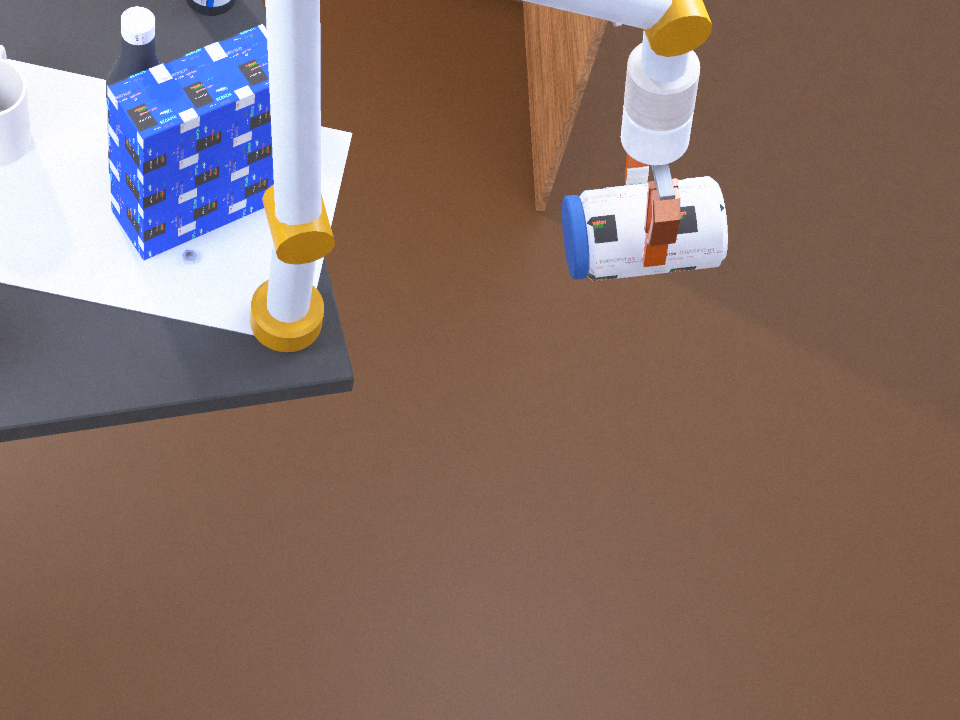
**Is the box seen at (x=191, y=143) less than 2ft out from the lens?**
no

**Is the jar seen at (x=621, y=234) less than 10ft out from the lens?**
yes

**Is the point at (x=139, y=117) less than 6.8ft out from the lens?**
yes

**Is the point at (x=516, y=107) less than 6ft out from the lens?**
no

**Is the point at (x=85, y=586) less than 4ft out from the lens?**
no

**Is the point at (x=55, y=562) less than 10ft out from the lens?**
yes

